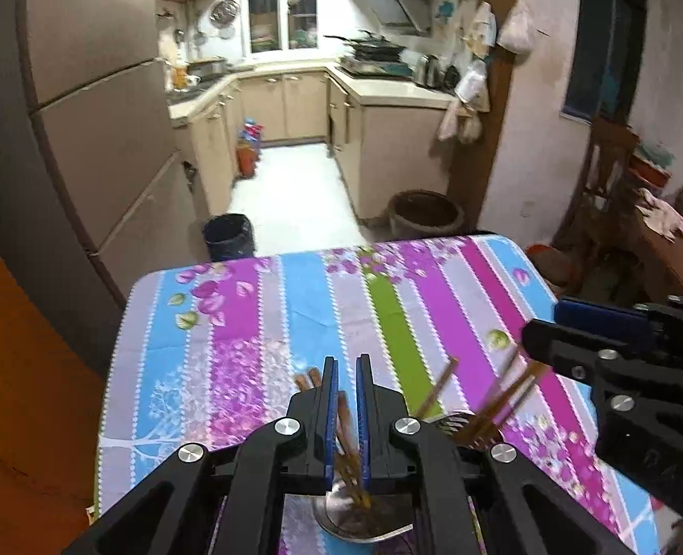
1. Seen from the camera, which is farther off, the surface at (257,61) or the surface at (138,389)?
the surface at (257,61)
2. Seen from the camera, which is farther off, the surface at (228,43) or the surface at (437,545)?
the surface at (228,43)
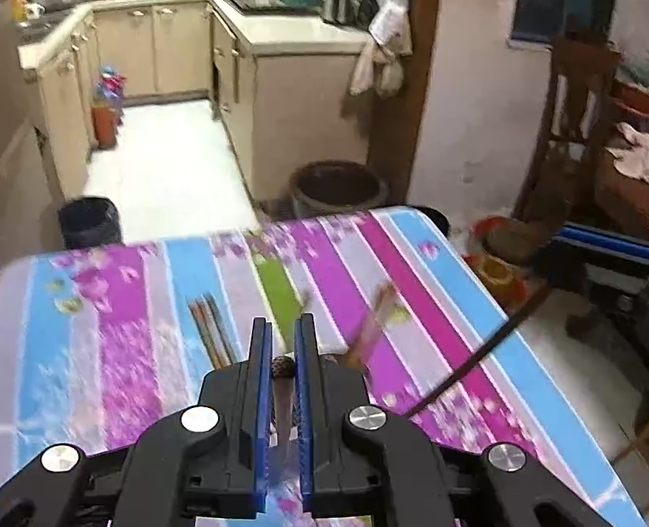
3. Seen from the camera, which is farther off, the surface at (114,144) or the surface at (477,178)?
the surface at (114,144)
4. Seen from the camera, which is farther off, the surface at (563,464) or the surface at (146,104)?
the surface at (146,104)
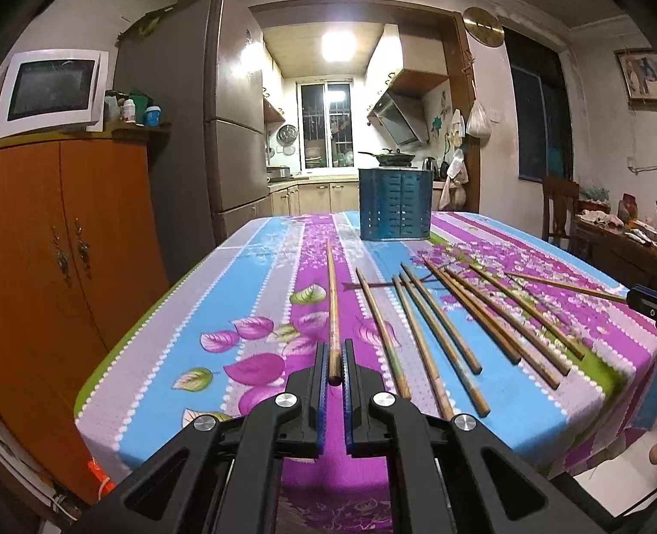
5. Seen from the camera, which is farther off, the surface at (156,363) or the surface at (510,466)?
the surface at (156,363)
6. Seen from the camera, which is farther off, the surface at (479,108) or the surface at (225,223)?
the surface at (479,108)
